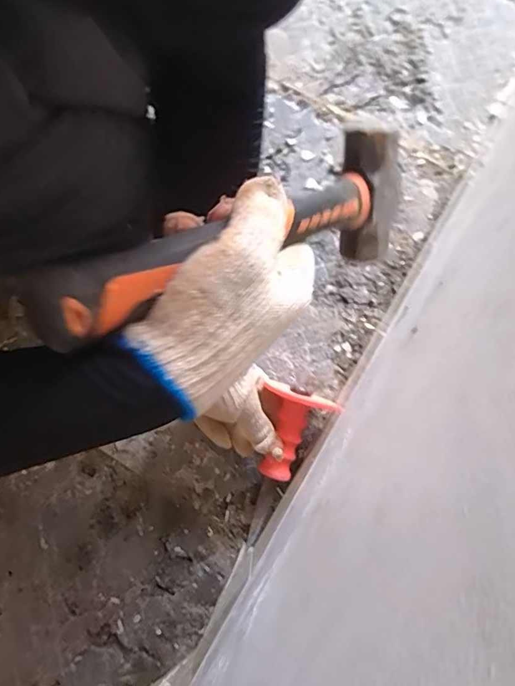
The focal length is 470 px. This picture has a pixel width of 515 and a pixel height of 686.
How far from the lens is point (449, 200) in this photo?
0.59m

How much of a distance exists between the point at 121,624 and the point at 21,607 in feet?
0.36

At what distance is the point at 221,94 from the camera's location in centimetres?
36.5

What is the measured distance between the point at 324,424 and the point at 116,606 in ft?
0.96

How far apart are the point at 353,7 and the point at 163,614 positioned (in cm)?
78.8

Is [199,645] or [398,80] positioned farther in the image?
[398,80]

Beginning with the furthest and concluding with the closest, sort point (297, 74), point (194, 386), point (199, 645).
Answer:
point (297, 74), point (199, 645), point (194, 386)

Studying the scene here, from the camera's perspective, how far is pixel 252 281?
0.23 m

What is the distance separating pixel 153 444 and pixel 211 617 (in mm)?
190

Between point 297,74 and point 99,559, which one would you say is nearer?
point 99,559

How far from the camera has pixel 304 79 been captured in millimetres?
617

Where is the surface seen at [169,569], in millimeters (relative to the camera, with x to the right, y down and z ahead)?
(-95, 244, 512)

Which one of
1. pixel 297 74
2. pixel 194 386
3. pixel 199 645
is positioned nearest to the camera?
pixel 194 386

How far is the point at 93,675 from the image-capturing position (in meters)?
0.49

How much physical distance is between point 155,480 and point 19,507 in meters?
0.15

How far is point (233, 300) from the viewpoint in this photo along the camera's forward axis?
0.754 feet

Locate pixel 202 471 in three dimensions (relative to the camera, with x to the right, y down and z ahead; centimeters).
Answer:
(-6.0, 14.3, 52.8)

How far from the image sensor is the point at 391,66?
626 mm

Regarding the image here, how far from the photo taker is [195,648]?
493 millimetres

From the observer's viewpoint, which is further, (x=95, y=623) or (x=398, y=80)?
(x=398, y=80)

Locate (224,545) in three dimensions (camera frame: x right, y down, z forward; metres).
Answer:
(-0.036, 0.219, 0.515)

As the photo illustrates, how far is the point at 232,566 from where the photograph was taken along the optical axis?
0.51 m

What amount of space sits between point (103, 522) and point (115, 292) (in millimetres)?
383
